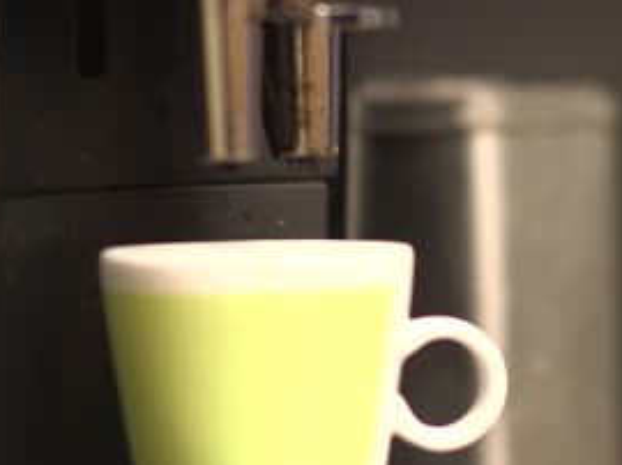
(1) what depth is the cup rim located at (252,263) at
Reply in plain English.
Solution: About 0.764 m from the camera.
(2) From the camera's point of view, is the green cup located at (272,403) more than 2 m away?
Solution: nope
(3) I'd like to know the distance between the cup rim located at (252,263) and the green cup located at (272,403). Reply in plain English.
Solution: Estimated: 0.034 m.
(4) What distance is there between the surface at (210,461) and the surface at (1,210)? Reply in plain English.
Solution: Straight line: 0.082 m.
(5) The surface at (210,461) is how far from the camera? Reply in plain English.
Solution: I'd say 0.773 m.
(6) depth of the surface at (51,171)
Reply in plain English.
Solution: 0.810 m.
